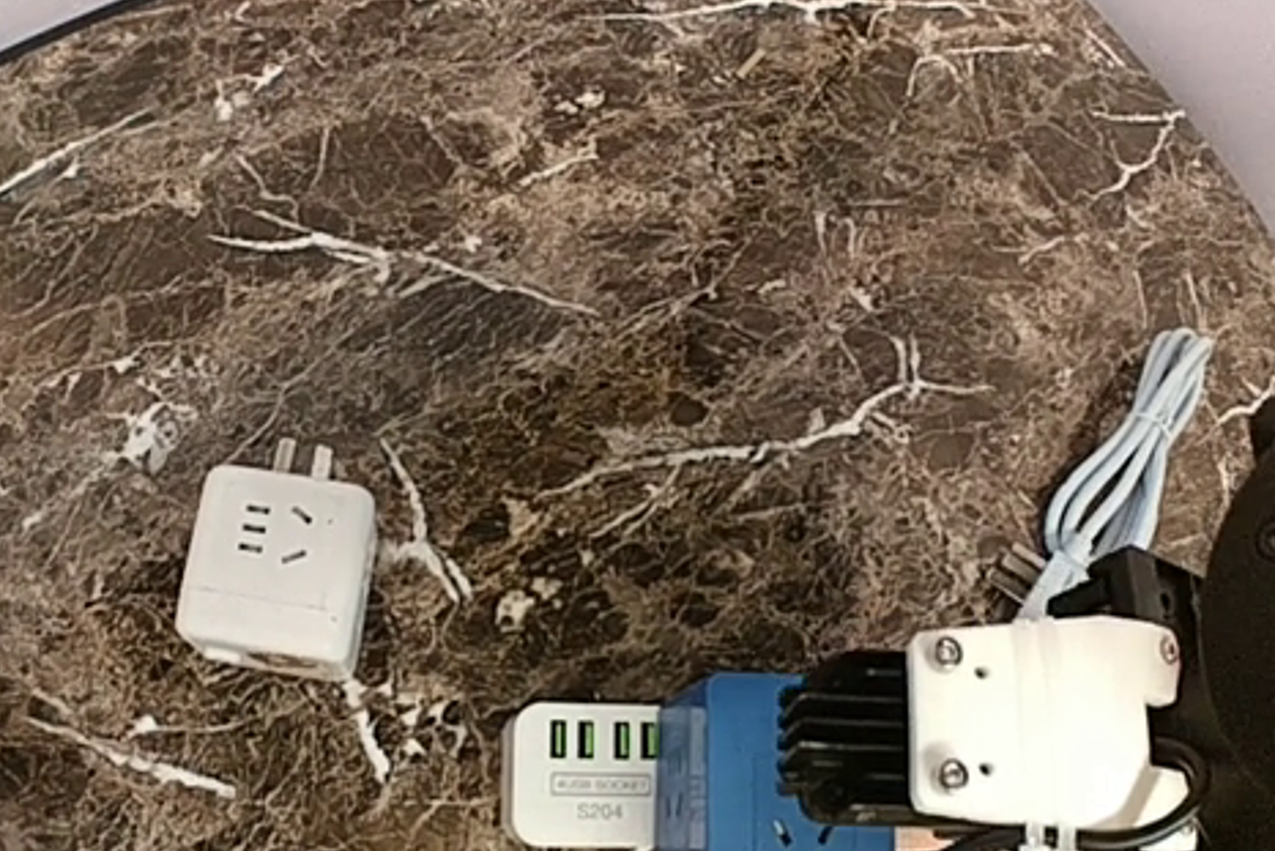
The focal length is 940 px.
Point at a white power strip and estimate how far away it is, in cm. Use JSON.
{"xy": [578, 762], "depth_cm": 30.7}
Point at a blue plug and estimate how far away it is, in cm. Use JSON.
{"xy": [723, 822], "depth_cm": 25.0}
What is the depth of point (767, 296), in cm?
41.1
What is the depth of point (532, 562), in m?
0.36
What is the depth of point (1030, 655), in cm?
17.5
